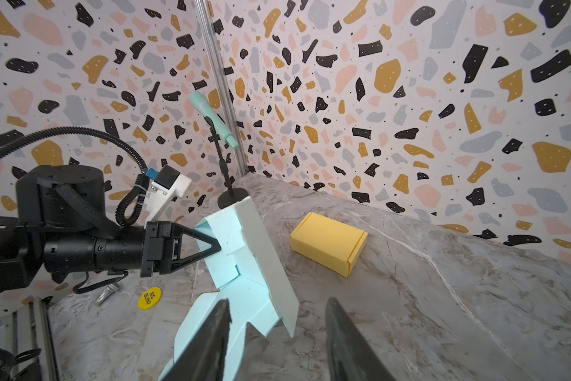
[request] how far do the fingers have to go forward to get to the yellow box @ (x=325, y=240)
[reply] 13.0 inches.
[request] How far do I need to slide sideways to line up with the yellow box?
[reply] Right: 4.6 inches.
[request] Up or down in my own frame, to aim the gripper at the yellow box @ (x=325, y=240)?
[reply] Down.
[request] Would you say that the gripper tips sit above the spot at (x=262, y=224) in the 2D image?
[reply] No.
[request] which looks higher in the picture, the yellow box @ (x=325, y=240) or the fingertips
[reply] The yellow box @ (x=325, y=240).
